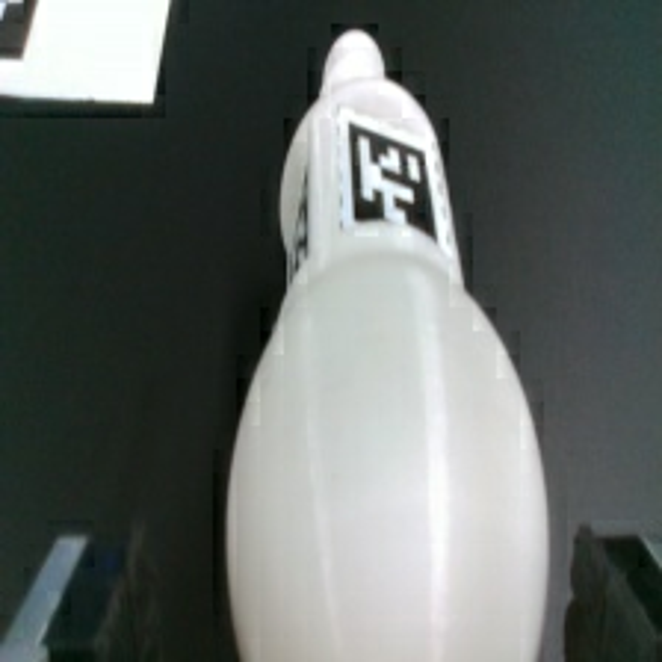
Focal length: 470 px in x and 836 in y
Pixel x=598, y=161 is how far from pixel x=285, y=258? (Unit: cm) The distance is about 11.6 centimetres.
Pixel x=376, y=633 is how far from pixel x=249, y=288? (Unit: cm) The distance is about 9.2 centimetres.
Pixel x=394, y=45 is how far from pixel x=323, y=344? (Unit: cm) The distance is about 12.7 centimetres.
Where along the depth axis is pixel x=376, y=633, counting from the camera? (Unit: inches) About 2.6 inches.
